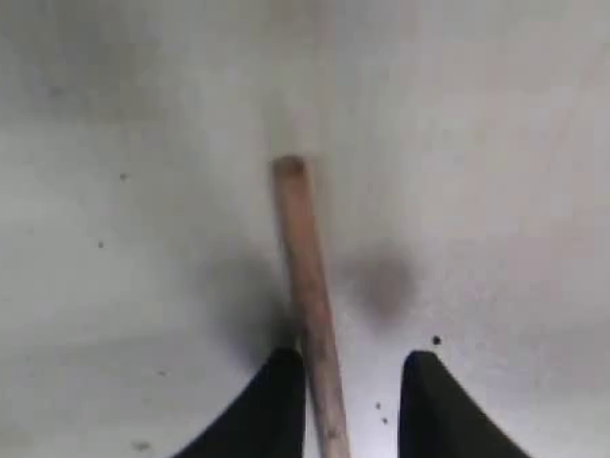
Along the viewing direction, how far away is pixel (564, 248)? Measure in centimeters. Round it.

11 cm

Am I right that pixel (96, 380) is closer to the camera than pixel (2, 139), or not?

No

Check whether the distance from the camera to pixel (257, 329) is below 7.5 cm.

No

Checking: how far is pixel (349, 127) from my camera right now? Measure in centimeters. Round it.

9 cm

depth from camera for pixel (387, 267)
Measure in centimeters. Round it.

11 cm

